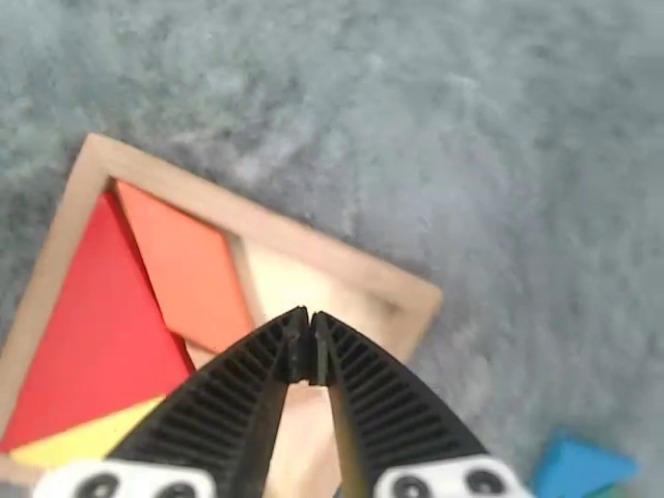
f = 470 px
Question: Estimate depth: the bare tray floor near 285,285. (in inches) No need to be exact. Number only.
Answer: 6

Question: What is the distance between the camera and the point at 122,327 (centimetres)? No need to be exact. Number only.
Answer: 15

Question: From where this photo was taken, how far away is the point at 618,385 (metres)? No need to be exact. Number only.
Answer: 0.19

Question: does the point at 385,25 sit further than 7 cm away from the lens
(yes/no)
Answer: yes

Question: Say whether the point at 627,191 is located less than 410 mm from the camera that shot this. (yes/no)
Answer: yes

